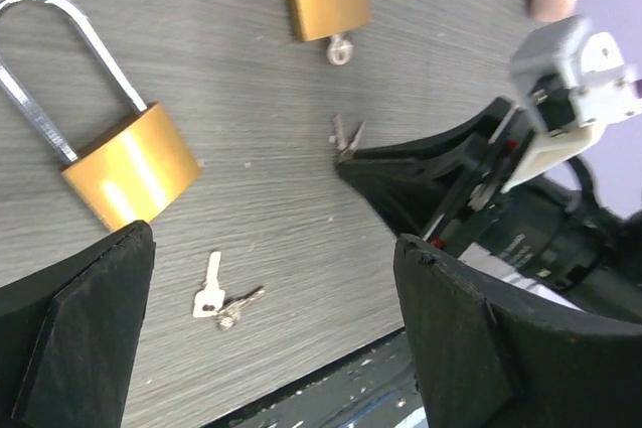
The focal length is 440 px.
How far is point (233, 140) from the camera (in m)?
0.266
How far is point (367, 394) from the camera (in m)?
0.419
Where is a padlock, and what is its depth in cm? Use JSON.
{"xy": [136, 170], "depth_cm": 20.8}
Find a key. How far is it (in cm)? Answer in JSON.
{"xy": [209, 296], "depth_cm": 26.9}
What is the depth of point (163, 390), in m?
0.260
